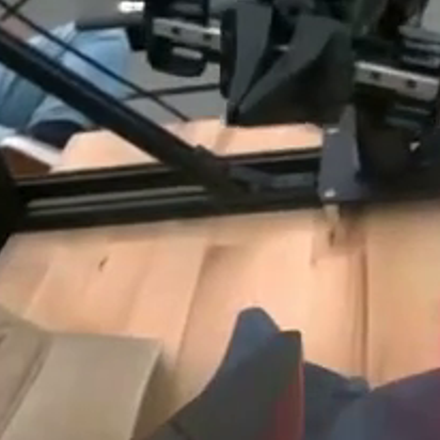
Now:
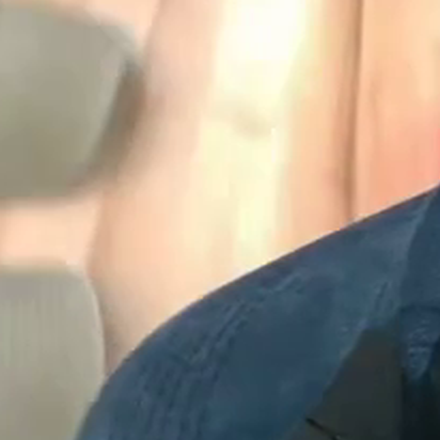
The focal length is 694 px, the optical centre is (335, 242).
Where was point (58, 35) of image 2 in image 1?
[98, 355]
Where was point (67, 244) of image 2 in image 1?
out of view
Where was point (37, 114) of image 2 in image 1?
[77, 427]
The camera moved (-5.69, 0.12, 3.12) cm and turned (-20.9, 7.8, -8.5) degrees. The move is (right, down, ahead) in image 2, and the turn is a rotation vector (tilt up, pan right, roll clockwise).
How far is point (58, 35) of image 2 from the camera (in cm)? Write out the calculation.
Same point in image 1: (98, 355)
Lens distortion: small
With the camera's turn undone = (98, 355) rotated by (20.9, -7.8, 8.5) degrees = (-15, 51)
Shift in x = -15 - 58 = -73 px
Pixels from centre = -15 - 335 = -350 px
Depth = (focal length * move right - pixels from centre * move ahead) / shift = (694 * (-5.69) - (-350) * 3.12) / (-73) = (-3948.86 - (-1092)) / (-73) = -2856.86 / (-73) = 39.1 cm
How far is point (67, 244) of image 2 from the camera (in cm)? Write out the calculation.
Same point in image 1: out of view, so can't triangulate
Depth by eye: about 36.7 cm
